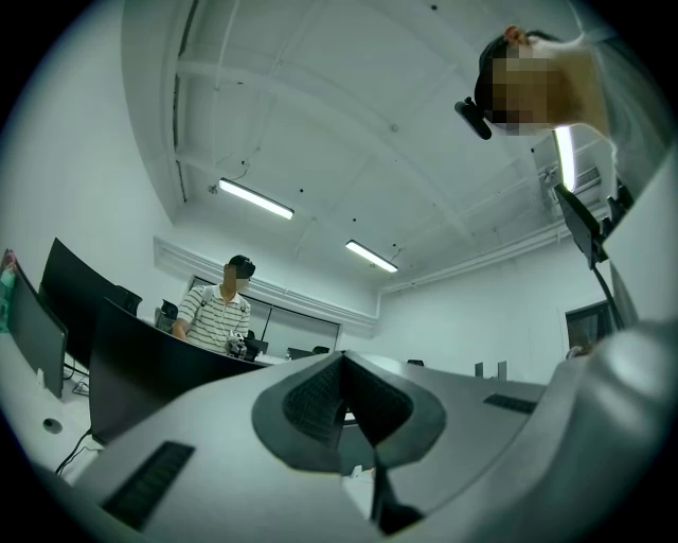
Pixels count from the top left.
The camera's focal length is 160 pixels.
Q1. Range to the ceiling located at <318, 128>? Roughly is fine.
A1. Around 166 cm

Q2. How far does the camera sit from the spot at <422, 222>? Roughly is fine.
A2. Around 271 cm

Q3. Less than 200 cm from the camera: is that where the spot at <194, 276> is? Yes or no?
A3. No

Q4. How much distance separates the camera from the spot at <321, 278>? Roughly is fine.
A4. Around 380 cm

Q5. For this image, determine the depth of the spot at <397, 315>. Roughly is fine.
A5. Around 393 cm

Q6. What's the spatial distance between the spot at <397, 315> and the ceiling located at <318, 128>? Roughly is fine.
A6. Around 415 cm

